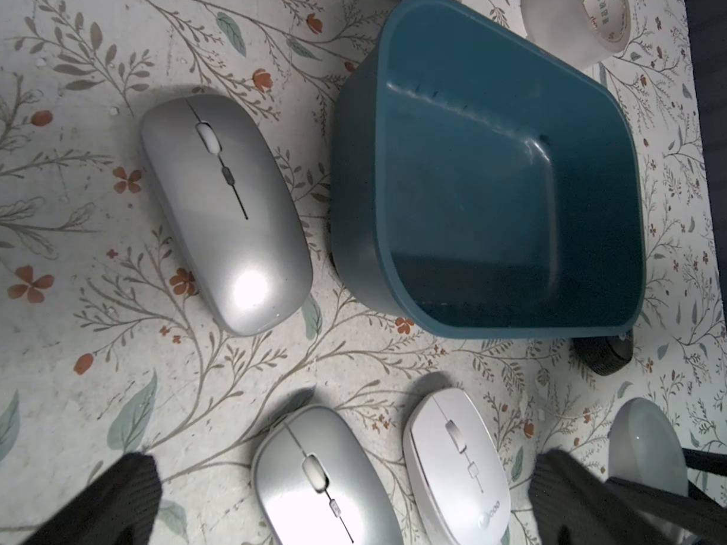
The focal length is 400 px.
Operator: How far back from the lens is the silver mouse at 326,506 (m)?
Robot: about 0.195 meters
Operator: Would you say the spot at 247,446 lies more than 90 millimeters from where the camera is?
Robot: yes
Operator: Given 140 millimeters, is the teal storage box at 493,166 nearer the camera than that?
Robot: no
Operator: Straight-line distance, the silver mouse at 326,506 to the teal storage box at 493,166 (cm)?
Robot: about 24.4 centimeters
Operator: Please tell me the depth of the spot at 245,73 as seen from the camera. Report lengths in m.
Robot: about 0.206 meters
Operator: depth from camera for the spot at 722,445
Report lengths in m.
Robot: about 0.529 meters
